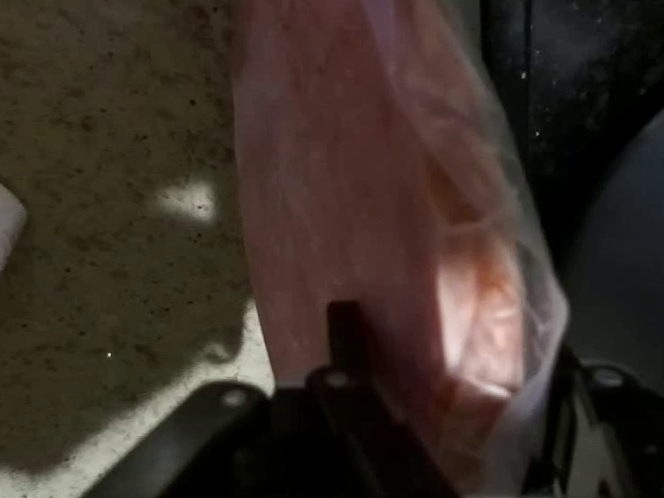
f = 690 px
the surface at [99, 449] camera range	37.8 cm
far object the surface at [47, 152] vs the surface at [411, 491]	The surface at [47, 152]
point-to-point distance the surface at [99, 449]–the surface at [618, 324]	27.7 cm
